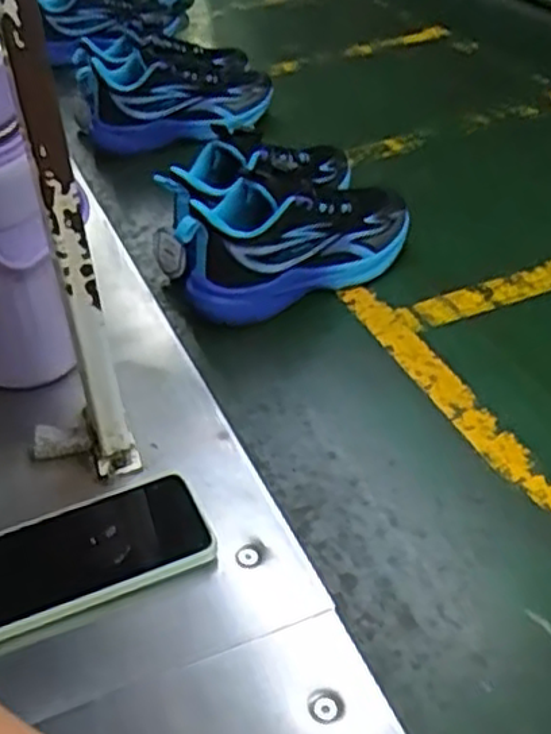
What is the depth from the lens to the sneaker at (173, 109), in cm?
104.8
